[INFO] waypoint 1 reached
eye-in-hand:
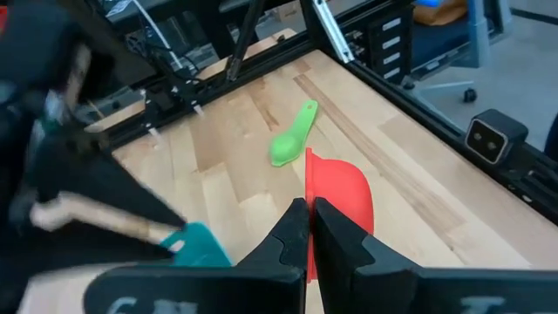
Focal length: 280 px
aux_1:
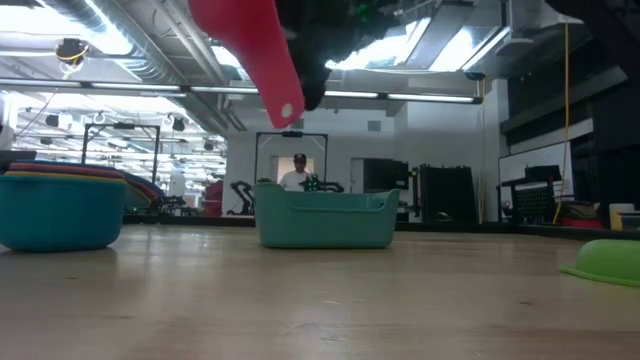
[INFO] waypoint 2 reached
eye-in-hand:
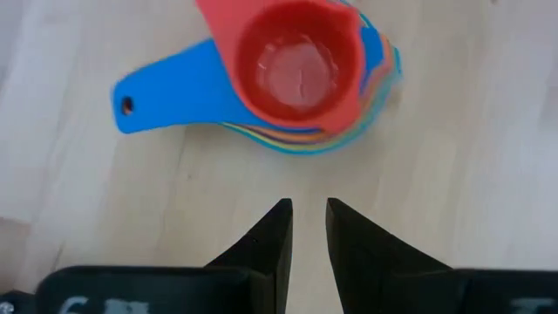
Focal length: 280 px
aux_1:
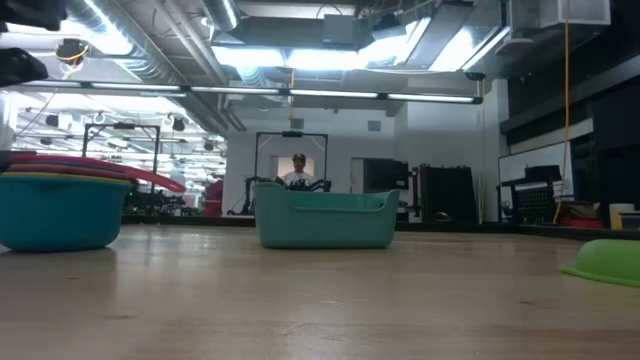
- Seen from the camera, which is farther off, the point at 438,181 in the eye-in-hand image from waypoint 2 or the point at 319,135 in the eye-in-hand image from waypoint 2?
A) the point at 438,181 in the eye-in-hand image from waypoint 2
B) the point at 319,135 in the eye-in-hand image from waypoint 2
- A
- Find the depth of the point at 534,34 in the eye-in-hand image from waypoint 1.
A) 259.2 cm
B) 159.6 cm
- B
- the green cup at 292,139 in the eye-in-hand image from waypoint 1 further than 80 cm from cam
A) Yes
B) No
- B
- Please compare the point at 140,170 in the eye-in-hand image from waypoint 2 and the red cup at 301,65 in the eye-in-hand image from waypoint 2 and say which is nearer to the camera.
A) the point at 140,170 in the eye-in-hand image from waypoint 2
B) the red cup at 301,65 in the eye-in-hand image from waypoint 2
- B
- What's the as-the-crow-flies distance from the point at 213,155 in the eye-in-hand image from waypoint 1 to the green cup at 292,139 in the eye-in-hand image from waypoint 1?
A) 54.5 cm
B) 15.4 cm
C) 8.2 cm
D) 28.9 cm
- B
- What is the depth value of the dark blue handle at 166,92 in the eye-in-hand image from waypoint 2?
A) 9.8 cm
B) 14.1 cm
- B
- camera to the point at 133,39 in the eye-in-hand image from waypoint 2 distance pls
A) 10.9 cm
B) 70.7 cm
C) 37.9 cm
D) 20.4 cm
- D
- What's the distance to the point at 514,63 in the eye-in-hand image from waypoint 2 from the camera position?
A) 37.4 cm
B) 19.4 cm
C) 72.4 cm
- B
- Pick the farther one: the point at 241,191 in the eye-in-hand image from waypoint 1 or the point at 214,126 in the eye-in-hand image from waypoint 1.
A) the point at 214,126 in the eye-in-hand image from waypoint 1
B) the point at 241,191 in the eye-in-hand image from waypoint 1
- A
